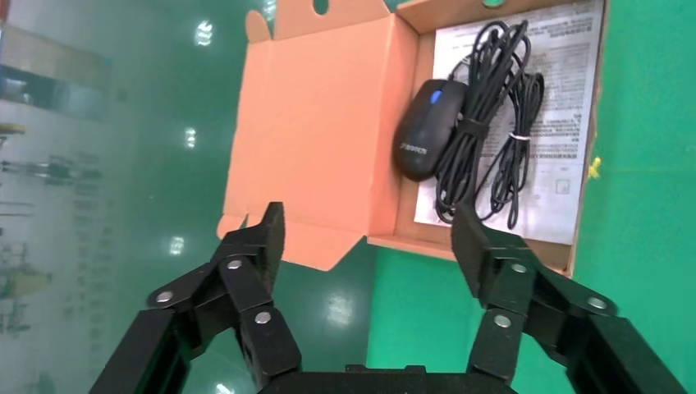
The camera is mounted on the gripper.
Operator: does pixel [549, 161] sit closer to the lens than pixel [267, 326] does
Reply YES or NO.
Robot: NO
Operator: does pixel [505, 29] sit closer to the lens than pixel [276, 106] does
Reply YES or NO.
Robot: YES
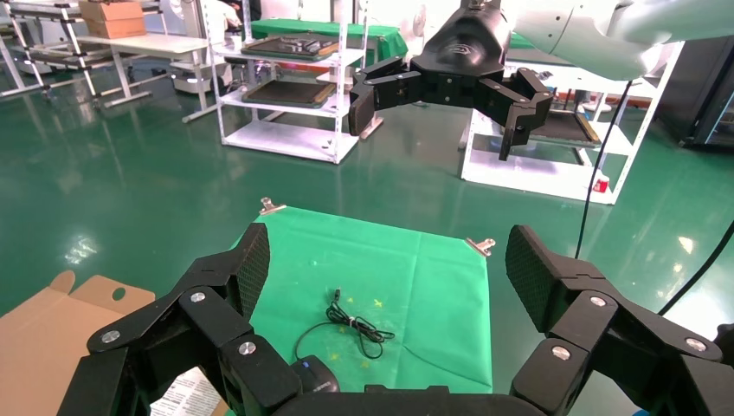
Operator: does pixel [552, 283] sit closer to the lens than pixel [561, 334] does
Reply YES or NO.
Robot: NO
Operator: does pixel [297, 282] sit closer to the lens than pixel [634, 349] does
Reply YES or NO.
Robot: NO
